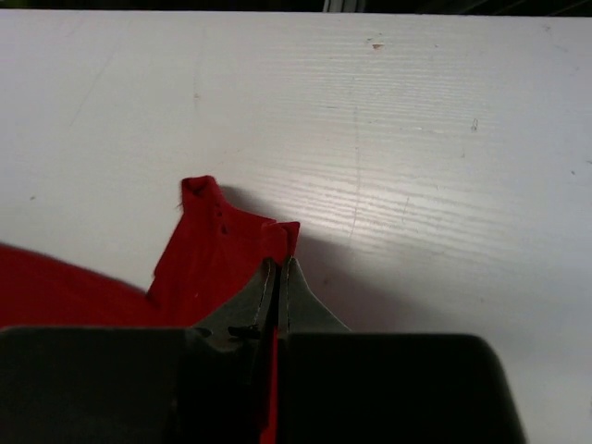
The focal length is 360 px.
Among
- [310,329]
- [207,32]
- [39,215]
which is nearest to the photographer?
[310,329]

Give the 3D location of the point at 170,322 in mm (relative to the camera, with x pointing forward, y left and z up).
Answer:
(257, 89, -67)

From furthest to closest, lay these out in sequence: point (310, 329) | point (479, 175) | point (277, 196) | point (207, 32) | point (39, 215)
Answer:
point (39, 215) → point (207, 32) → point (277, 196) → point (479, 175) → point (310, 329)

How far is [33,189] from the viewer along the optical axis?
1.012 ft

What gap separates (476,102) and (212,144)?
0.18 meters

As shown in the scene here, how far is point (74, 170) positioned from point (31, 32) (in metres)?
0.14

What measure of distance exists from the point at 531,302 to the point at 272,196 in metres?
0.17

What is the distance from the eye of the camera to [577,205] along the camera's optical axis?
0.20 m

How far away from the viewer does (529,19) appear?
210 millimetres

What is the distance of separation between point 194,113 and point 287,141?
7.7cm

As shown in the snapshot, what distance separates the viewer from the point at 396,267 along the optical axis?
0.724 feet

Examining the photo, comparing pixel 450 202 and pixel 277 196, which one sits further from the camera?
pixel 277 196

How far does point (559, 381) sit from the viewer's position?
0.19 meters

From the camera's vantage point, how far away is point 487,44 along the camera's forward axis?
215 millimetres

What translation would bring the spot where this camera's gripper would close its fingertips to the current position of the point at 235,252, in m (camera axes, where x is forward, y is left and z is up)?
(0.081, 0.032, 0.000)

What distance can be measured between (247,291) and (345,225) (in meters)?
0.14

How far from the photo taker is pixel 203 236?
0.25 m

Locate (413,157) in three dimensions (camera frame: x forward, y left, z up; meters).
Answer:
(0.222, -0.072, 0.043)

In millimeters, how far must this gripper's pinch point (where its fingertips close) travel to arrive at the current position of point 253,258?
74

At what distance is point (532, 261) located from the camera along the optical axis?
201 millimetres

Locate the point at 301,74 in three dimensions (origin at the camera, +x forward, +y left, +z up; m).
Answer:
(0.247, -0.003, 0.105)

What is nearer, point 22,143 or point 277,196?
point 277,196

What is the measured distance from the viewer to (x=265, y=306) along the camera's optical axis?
0.307 ft

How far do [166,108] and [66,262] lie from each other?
150 mm

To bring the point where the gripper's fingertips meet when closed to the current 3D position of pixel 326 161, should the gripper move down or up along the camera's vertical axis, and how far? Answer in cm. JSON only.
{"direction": "up", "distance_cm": 6.0}

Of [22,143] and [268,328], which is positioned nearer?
[268,328]

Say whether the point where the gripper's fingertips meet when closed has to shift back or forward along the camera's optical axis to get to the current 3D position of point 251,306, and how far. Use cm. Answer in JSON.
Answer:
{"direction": "back", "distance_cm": 5.6}
